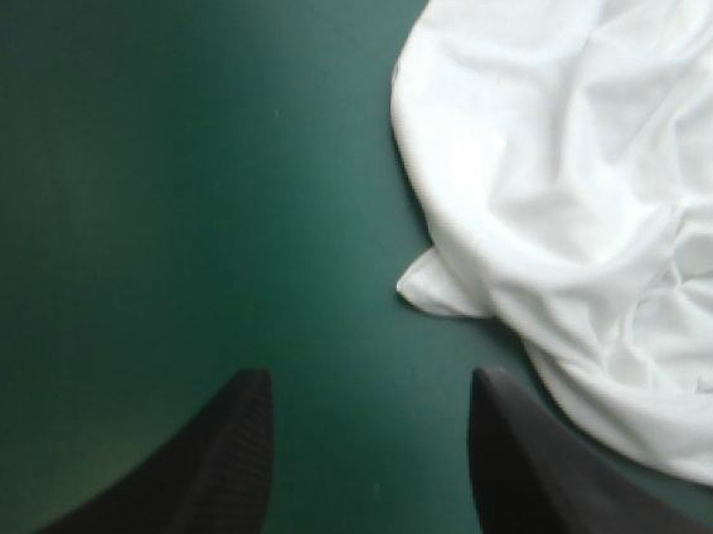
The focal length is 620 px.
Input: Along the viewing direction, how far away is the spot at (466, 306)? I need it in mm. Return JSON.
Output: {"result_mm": 382}
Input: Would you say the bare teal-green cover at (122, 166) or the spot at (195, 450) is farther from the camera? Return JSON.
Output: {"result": "bare teal-green cover at (122, 166)"}
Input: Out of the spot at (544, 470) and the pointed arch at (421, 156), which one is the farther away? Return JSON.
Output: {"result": null}
